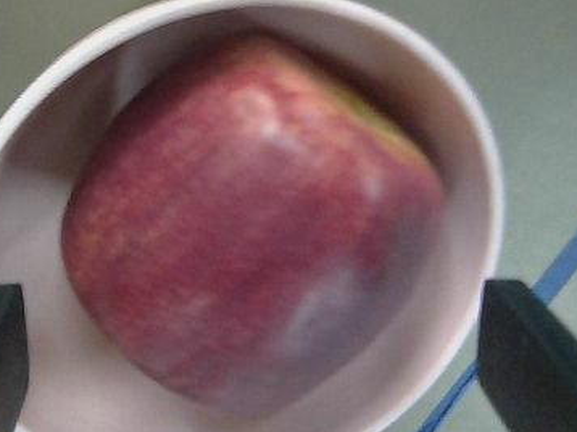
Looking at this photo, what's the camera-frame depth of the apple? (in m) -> 0.150m
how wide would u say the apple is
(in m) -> 0.076m
